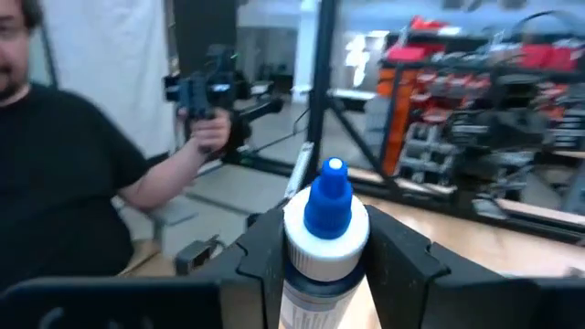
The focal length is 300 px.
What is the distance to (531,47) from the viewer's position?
1745 mm

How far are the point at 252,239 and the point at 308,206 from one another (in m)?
0.018

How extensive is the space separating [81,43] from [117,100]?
0.407 m

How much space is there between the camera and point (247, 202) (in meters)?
2.415

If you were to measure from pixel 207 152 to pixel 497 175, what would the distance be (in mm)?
650

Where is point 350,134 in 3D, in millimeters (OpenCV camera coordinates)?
(132, -73, 693)

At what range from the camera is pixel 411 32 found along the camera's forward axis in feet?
10.508

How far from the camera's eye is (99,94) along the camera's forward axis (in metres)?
2.003

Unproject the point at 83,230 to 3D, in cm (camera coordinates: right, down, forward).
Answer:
(-42.4, 13.1, 59.1)

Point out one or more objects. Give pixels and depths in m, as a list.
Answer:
- blue-tipped bottle (326,228): 0.082 m

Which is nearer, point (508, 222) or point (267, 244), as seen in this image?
point (267, 244)

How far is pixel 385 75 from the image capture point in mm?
2501

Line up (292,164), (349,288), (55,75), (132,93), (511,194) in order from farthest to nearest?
(132,93)
(511,194)
(55,75)
(292,164)
(349,288)

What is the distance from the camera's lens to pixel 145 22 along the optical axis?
7.328 feet

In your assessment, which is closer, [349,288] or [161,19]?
[349,288]

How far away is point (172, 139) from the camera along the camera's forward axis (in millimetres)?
2622

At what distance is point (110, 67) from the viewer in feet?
6.684

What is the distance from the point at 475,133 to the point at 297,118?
464.6cm
